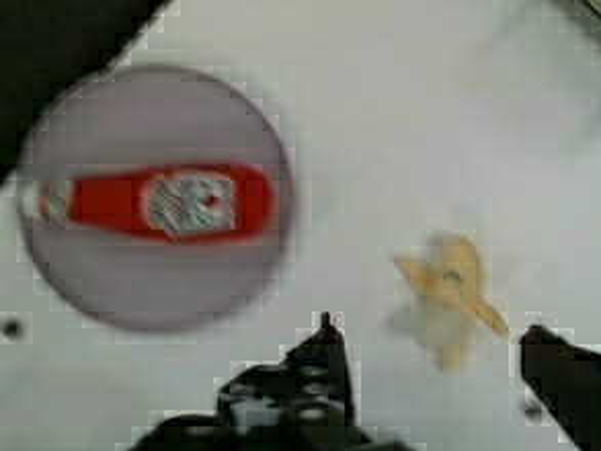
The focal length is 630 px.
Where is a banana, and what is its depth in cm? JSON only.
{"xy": [450, 294], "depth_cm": 58.9}
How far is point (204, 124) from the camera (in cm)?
56.9
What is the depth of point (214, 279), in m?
0.570
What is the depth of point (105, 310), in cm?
56.3
